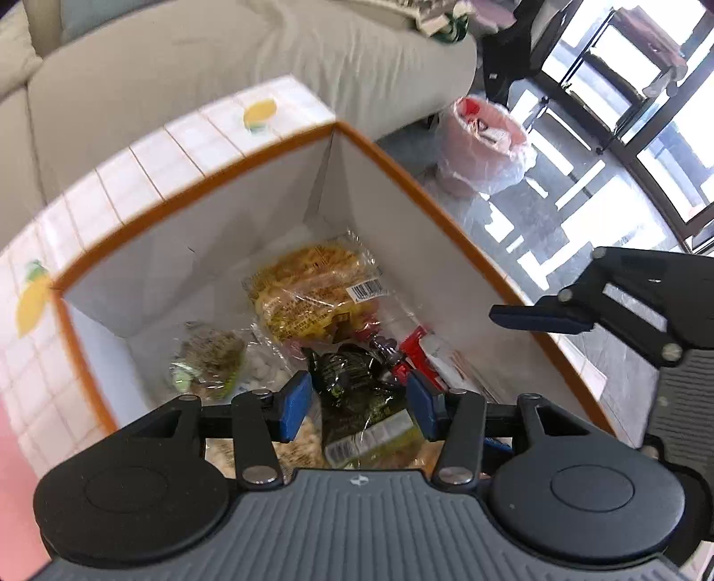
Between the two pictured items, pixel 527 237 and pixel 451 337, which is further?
pixel 527 237

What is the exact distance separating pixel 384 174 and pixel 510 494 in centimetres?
19.2

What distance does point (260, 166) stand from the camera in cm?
18.9

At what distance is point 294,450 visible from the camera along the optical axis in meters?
0.186

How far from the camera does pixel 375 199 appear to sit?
22.6 cm

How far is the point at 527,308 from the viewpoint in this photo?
0.151 m

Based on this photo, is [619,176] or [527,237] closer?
[527,237]

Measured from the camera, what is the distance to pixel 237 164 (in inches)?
6.83

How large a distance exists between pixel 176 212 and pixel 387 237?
0.148 metres

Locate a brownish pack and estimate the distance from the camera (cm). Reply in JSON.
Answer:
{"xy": [209, 362], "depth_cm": 19.4}

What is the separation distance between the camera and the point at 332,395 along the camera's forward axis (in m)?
0.204

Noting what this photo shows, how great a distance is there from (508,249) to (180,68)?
37.93 inches

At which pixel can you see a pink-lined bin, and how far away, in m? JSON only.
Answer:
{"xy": [482, 143], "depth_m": 0.673}

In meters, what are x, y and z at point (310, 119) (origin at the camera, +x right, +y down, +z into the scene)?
(-0.058, -0.218, 0.359)

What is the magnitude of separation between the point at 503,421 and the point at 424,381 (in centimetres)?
3.9

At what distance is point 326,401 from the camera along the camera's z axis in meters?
0.202

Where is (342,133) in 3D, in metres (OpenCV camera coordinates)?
(-0.011, -0.112, 0.205)

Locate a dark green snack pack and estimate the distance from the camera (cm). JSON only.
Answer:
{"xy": [352, 380], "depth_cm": 21.5}

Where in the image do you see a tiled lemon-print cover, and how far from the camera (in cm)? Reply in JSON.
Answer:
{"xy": [147, 156], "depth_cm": 29.3}

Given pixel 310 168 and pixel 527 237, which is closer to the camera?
pixel 310 168

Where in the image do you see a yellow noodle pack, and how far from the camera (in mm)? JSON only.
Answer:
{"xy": [312, 294], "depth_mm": 226}

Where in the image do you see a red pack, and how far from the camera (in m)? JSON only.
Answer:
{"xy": [419, 352], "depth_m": 0.223}

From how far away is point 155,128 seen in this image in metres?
0.316
